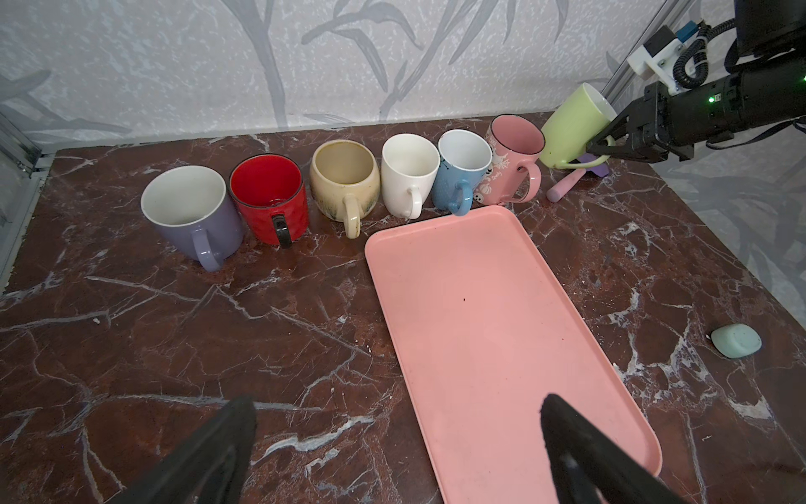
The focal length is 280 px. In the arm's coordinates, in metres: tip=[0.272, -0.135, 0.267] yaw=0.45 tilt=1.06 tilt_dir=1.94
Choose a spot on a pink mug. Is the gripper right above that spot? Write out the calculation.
Pink mug: at (511, 161)
Going straight down, the gripper lands at: (365, 443)
Error right in the picture ~ 0.189 m
Error up in the picture ~ 0.323 m
Picture right, in the arm's axes = (cos(yaw), sin(yaw)) = (cos(0.45), sin(0.45)) = (0.900, 0.435)
Picture up, in the arm's axes = (-sin(yaw), cos(yaw)) = (-0.435, 0.900)
Move = error right * picture right + error up * picture up = 0.189 * (0.900, 0.435) + 0.323 * (-0.435, 0.900) = (0.030, 0.373) m
Target = tip + move = (0.272, -0.135) + (0.030, 0.373) = (0.302, 0.238) m
Distance to move = sqrt(0.030**2 + 0.373**2) = 0.374 m
Lined up (within 0.02 m)? 0.374 >= 0.02, so no
